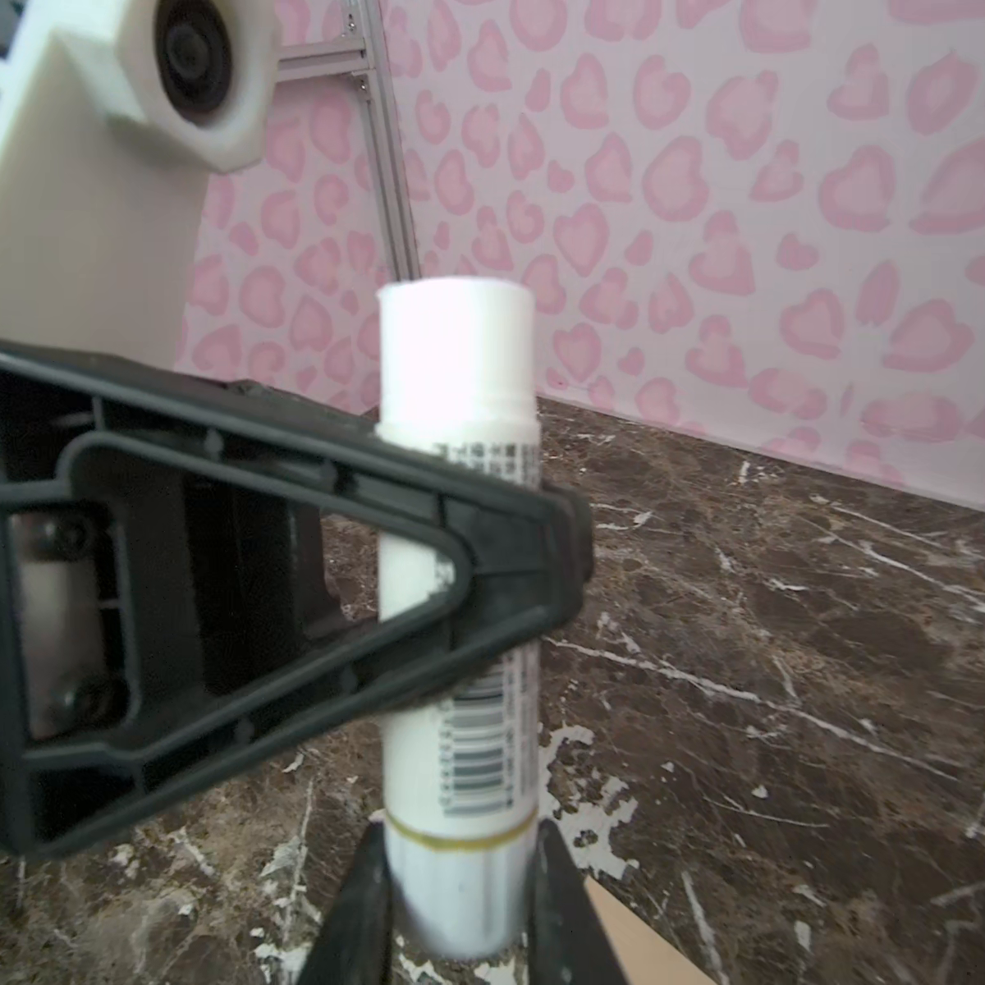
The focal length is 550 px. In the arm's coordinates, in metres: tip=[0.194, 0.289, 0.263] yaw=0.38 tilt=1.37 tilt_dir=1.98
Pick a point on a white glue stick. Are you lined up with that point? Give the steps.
White glue stick: at (460, 764)
Spot straight below the gripper: (447, 809)
Gap right in the picture ≈ 0.005 m
Gap up in the picture ≈ -0.003 m
Picture right, in the arm's axes = (cos(yaw), sin(yaw)) = (cos(0.38), sin(0.38)) = (0.929, 0.371)
Picture up, in the arm's axes = (-sin(yaw), cos(yaw)) = (-0.371, 0.929)
Move = gap right · picture right + gap up · picture up = 0.005 · (0.929, 0.371) + (-0.003) · (-0.371, 0.929) = (0.006, -0.001) m
New position = tip + move = (0.194, 0.289) + (0.006, -0.001) = (0.200, 0.288) m
Length of the move = √(0.006² + (-0.001)²) = 0.006 m
Lined up (within 0.02 m)? 0.006 < 0.02, so yes
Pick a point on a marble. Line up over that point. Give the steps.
Marble: at (893, 712)
Spot straight below the gripper: (447, 809)
Gap right in the picture ≈ 0.250 m
Gap up in the picture ≈ 0.154 m
Picture right, in the arm's axes = (cos(yaw), sin(yaw)) = (cos(0.38), sin(0.38)) = (0.929, 0.371)
Picture up, in the arm's axes = (-sin(yaw), cos(yaw)) = (-0.371, 0.929)
Move = gap right · picture right + gap up · picture up = 0.250 · (0.929, 0.371) + 0.154 · (-0.371, 0.929) = (0.175, 0.236) m
New position = tip + move = (0.194, 0.289) + (0.175, 0.236) = (0.369, 0.525) m
Length of the move = √(0.175² + 0.236²) = 0.294 m
Lined up already (within 0.02 m)? 0.294 ≥ 0.02, so no
